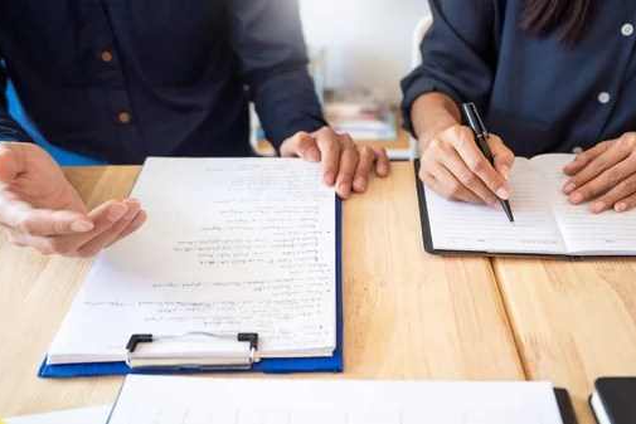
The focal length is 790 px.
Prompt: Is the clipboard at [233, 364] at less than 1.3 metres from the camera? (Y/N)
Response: Y.

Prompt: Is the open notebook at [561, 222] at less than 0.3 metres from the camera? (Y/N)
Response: N.

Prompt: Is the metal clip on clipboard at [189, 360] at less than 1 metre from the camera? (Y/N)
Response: Y.

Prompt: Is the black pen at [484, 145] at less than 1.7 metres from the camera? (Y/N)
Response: Y.

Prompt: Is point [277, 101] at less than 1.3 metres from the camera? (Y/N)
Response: Y.

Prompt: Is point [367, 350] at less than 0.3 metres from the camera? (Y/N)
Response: N.

